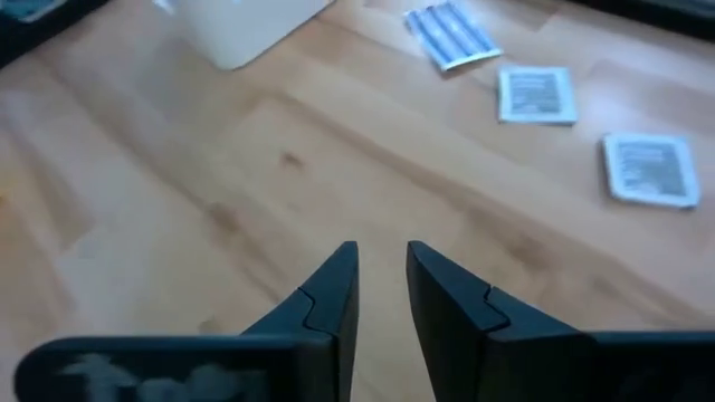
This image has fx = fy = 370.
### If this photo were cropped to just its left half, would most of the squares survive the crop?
No

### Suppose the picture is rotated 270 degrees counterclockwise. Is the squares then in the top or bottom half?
Bottom

